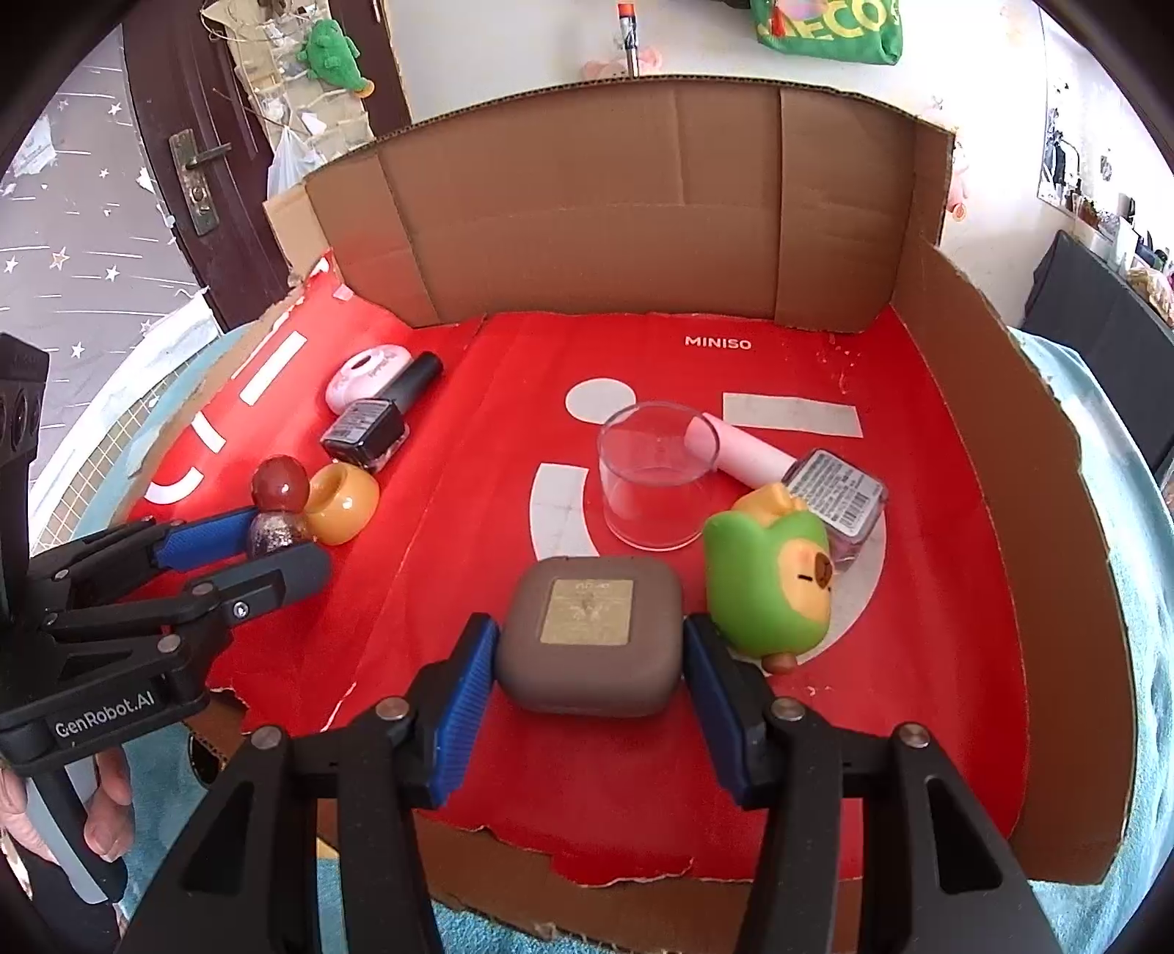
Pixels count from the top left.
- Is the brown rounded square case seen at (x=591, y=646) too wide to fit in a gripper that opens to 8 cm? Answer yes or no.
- No.
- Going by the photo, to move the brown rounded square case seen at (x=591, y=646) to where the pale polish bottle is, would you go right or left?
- Right.
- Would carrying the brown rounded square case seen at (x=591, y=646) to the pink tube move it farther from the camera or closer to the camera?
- Farther.
